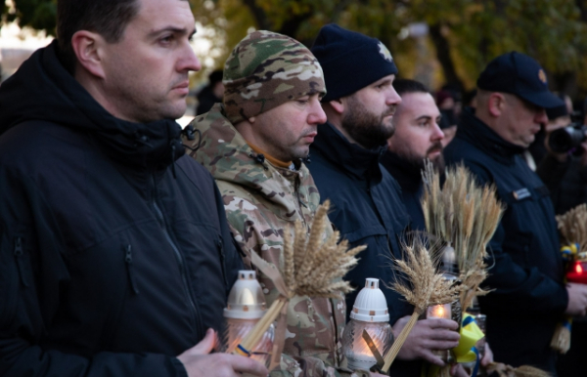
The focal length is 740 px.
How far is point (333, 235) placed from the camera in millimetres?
1993

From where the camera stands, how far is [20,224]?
188cm

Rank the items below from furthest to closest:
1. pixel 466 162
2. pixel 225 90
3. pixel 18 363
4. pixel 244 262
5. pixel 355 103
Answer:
1. pixel 466 162
2. pixel 355 103
3. pixel 225 90
4. pixel 244 262
5. pixel 18 363

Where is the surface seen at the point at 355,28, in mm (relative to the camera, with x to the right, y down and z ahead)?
(913, -2352, 10906)

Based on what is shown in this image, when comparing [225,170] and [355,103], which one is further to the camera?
[355,103]

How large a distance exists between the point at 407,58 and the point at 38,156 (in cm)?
1674

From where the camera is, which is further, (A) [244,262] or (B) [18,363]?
(A) [244,262]

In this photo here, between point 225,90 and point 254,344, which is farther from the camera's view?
point 225,90

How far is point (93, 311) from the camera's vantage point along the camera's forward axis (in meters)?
1.96

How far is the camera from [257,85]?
315 centimetres

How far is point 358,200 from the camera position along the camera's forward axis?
3.72 m

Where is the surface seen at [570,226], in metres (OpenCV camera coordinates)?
(1.94, 0.26, 5.20)

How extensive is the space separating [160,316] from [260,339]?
0.28 m

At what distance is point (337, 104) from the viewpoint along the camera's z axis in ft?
13.5

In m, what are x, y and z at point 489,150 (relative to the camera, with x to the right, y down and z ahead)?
(1.34, -0.26, 5.06)

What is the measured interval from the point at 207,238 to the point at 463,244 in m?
1.82

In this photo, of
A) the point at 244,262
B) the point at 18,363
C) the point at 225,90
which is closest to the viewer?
the point at 18,363

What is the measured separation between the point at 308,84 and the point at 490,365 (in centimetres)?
190

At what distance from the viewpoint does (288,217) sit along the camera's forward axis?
2.94 meters

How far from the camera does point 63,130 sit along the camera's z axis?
2094 millimetres

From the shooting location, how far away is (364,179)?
12.7ft

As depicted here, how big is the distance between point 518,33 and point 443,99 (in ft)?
8.85

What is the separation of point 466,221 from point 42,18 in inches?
125
